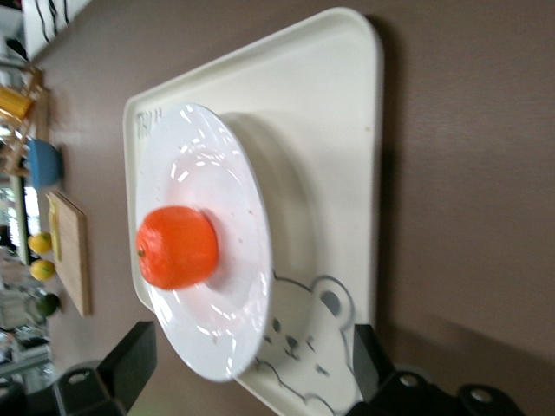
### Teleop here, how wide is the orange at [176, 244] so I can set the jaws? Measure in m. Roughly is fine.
0.07 m, roughly.

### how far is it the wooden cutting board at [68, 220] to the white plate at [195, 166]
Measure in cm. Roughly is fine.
That's roughly 65 cm.

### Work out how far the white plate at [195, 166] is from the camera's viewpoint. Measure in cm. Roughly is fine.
Approximately 30 cm.

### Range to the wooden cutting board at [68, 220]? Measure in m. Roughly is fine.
It's 0.78 m away.

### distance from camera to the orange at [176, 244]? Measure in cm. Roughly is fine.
Roughly 27 cm.

